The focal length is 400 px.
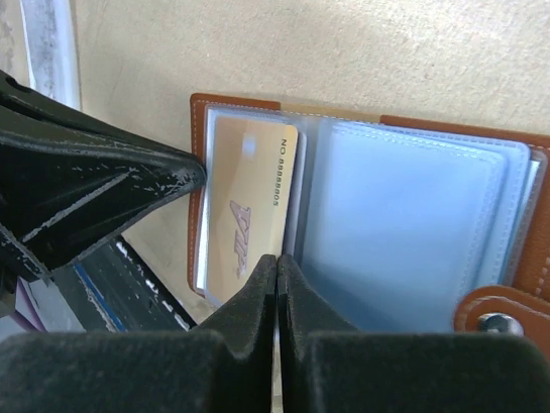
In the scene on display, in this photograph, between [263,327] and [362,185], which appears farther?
[362,185]

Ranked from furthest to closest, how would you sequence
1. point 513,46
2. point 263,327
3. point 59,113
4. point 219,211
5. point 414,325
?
point 219,211
point 59,113
point 414,325
point 513,46
point 263,327

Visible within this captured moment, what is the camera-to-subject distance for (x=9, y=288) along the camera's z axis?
0.510ft

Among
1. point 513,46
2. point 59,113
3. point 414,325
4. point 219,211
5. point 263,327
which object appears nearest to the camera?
point 263,327

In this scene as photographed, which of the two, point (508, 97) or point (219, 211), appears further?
point (219, 211)

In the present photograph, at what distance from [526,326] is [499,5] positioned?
8.7 centimetres

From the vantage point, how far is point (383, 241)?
13.4cm

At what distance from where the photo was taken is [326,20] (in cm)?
14.1

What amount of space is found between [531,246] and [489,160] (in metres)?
0.03

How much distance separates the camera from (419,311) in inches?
5.09

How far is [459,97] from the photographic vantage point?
0.12 meters

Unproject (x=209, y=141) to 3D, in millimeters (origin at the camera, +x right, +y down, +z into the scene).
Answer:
(-31, -30, 187)

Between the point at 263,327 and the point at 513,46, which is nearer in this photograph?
the point at 263,327

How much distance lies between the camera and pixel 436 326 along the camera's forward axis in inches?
4.98

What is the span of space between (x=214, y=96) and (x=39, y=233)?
94mm

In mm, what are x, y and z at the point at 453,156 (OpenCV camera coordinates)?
(53, -15, 116)

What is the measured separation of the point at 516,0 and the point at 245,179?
0.360 ft

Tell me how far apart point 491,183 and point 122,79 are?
0.21 m

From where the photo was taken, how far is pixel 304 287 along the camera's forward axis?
0.350ft

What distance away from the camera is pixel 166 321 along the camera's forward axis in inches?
9.71

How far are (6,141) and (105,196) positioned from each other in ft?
0.15

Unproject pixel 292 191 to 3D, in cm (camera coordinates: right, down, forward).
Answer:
(0.7, -0.6, 15.8)

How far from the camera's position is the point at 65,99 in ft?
0.92
